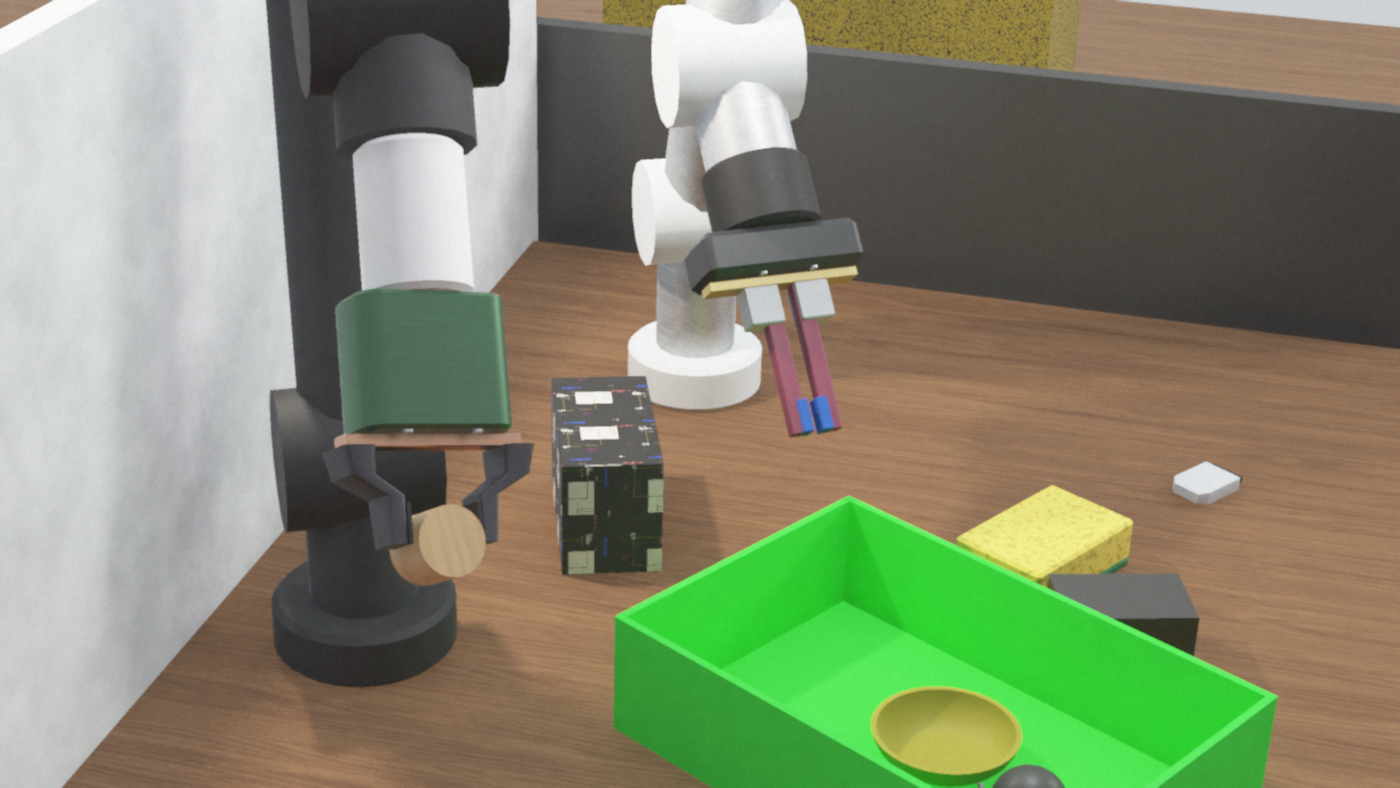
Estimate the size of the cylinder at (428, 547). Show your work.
True size ≈ 4.3 cm
Endpoints: (392, 560), (483, 530)
Size in the image = √((483 - 392)² + (560 - 530)²) = 96 px
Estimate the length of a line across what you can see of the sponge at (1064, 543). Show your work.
True size ≈ 8.6 cm
Endpoints: (999, 514), (1121, 568)
Size in the image = √((1121 - 999)² + (568 - 514)²) = 133 px
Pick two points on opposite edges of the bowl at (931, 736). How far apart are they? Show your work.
True size ≈ 8.2 cm
Endpoints: (873, 736), (1021, 736)
Size in the image = 1021 - 873 = 148 px
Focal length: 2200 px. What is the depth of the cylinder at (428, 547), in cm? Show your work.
Distance from the camera = focal length · true size / size in the image = 2200 · 4.3 / 96 = 98.5 cm
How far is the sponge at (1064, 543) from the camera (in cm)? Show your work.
Distance from the camera = focal length · true size / size in the image = 2200 · 8.6 / 133 = 142.3 cm
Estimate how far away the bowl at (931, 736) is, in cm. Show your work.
Distance from the camera = focal length · true size / size in the image = 2200 · 8.2 / 148 = 121.9 cm
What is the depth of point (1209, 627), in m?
1.369
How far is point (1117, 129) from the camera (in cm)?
175.6
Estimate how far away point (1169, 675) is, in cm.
121.2
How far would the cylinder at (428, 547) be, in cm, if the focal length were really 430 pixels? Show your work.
Distance from the camera = focal length · true size / size in the image = 430 · 4.3 / 96 = 19.3 cm
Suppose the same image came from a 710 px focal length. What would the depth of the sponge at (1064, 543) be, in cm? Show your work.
Distance from the camera = focal length · true size / size in the image = 710 · 8.6 / 133 = 45.9 cm
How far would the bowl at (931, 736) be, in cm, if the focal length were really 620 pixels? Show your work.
Distance from the camera = focal length · true size / size in the image = 620 · 8.2 / 148 = 34.4 cm
